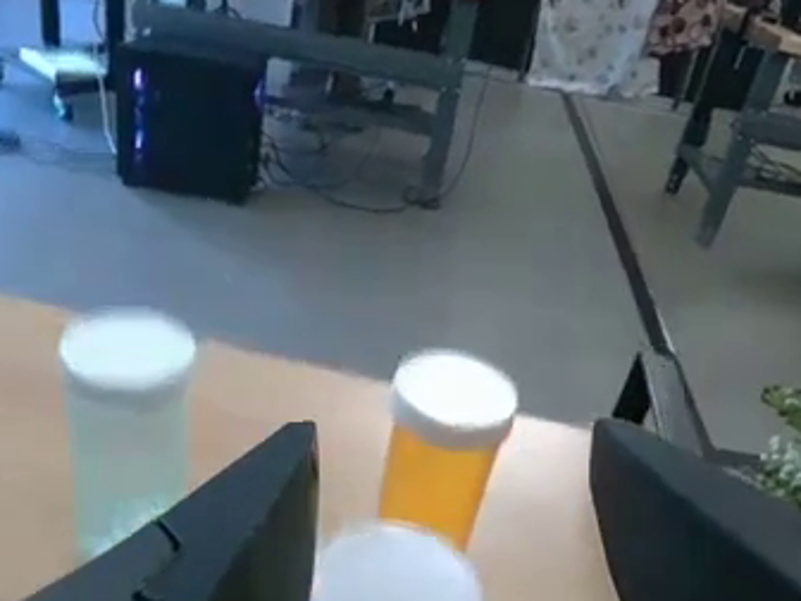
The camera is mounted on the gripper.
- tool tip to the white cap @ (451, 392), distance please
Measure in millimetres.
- The straight-line distance between the gripper tips and the white cap @ (451, 392) is 55 millimetres.
